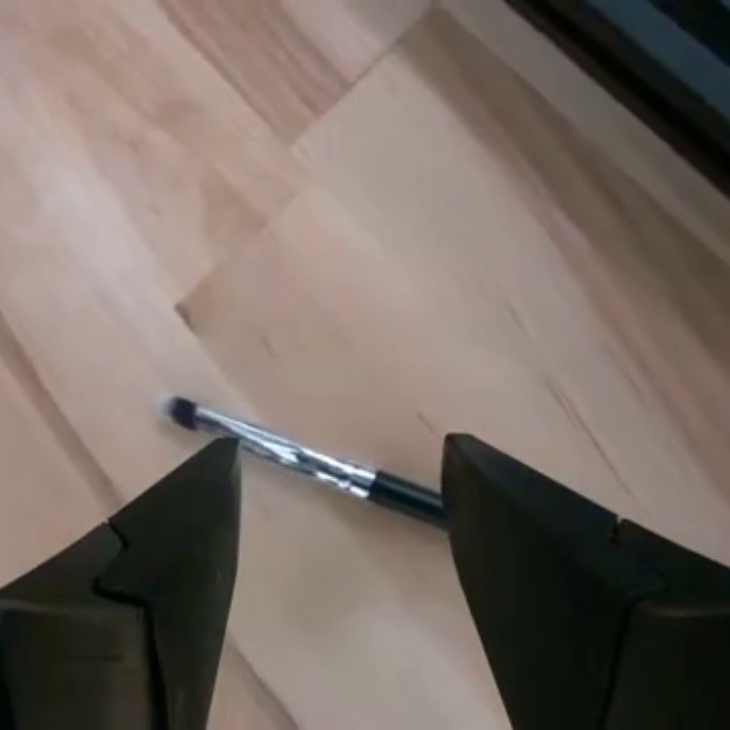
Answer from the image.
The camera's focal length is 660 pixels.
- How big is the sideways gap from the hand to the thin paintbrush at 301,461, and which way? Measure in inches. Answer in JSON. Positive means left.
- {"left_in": 0.4}
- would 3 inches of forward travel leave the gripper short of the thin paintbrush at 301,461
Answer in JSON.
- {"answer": false}
